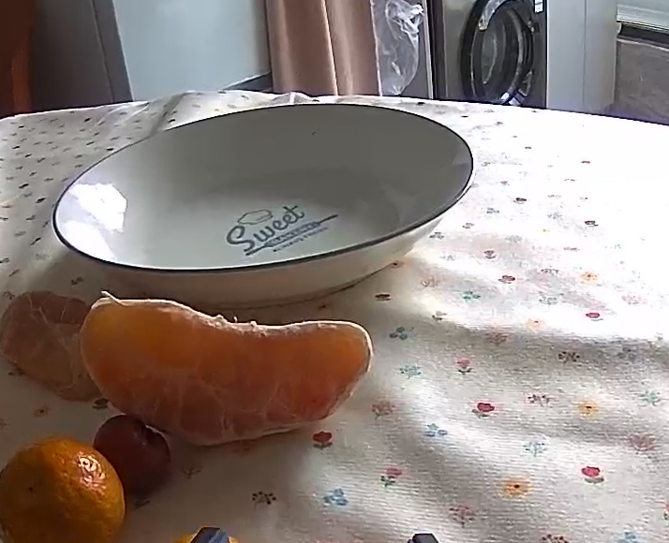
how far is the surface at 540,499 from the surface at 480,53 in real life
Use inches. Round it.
71 in.

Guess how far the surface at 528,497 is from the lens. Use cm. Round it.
19 cm.

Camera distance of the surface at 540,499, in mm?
194 mm.

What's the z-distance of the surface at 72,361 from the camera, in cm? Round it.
26 cm.

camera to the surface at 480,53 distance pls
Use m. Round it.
1.84 m.

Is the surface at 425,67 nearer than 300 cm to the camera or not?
Yes.

